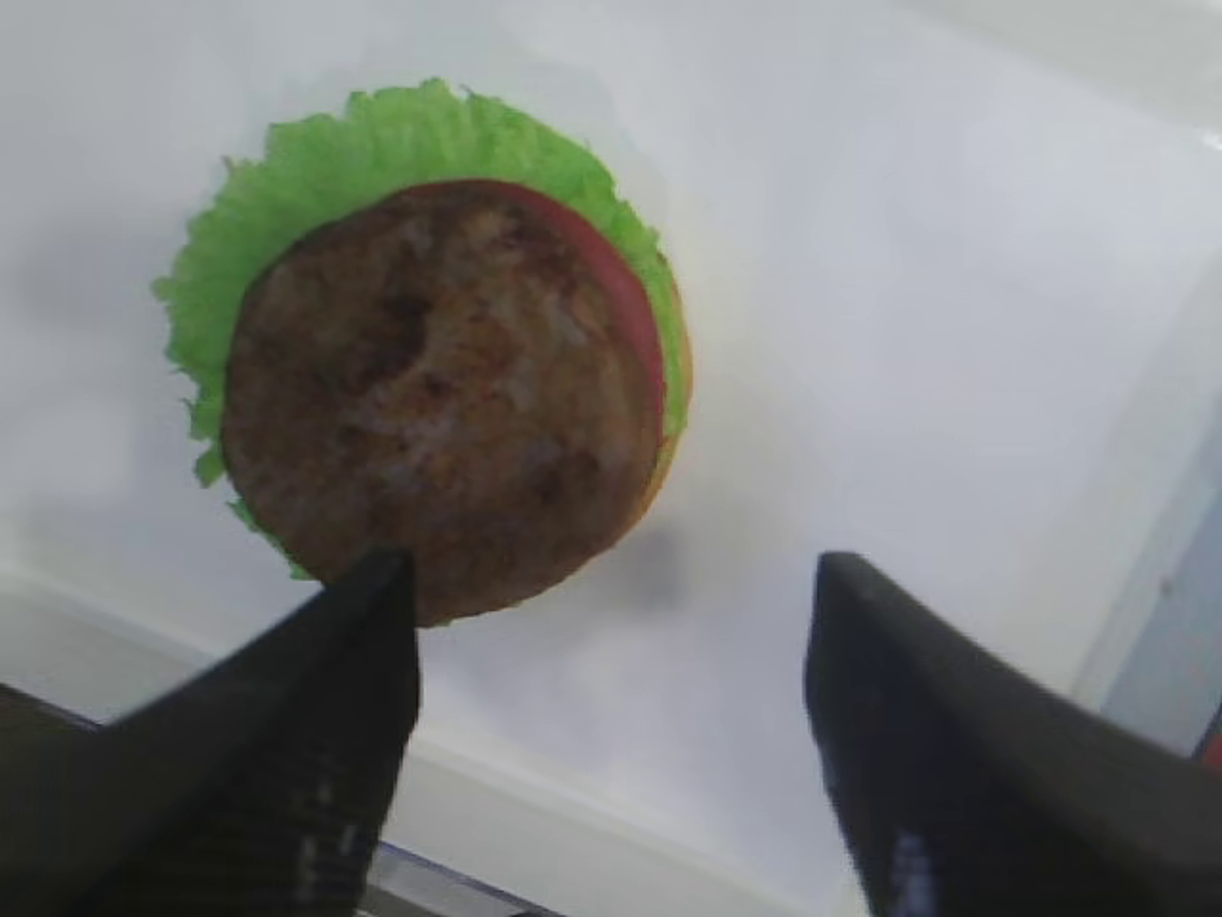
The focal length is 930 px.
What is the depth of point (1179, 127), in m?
0.196
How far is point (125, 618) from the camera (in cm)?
25.3
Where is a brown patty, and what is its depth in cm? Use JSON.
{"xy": [440, 396], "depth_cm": 18.9}
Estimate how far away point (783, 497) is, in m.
0.224
